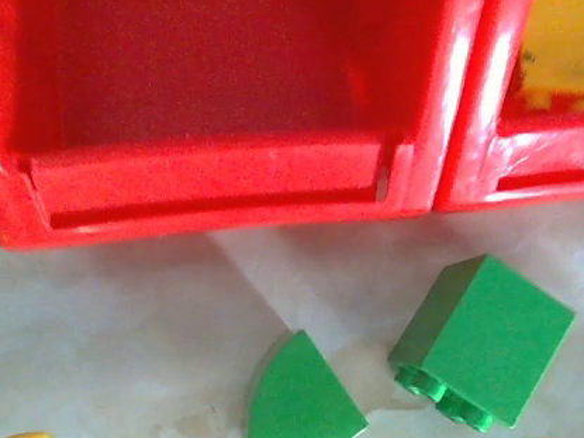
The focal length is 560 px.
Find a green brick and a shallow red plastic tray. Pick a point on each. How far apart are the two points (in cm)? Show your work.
Green brick: at (479, 345), depth ≈ 15.3 cm
Shallow red plastic tray: at (131, 78), depth ≈ 18.3 cm
Gap across the image ≈ 13.4 cm
Depth gap = 18.3 - 15.3 = 3.0 cm
Distance = sqrt(gap across the image^2 + depth gap^2) = sqrt(13.4^2 + 3.0^2) = 13.7 cm
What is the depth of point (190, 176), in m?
0.14
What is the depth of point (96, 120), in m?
0.18
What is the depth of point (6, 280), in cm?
17.3
